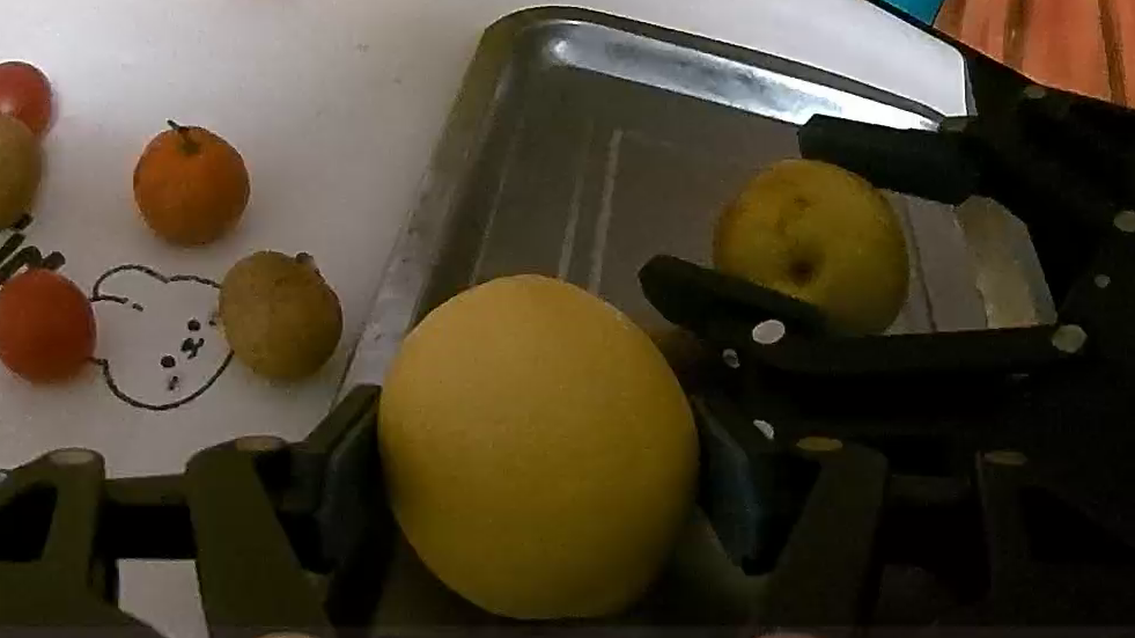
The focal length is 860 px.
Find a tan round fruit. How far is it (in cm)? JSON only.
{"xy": [533, 426], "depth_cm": 11.3}
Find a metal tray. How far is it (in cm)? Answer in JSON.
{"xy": [598, 144], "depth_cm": 27.8}
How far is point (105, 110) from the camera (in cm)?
22.9
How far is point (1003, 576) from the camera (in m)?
0.06
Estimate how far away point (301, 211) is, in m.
0.22
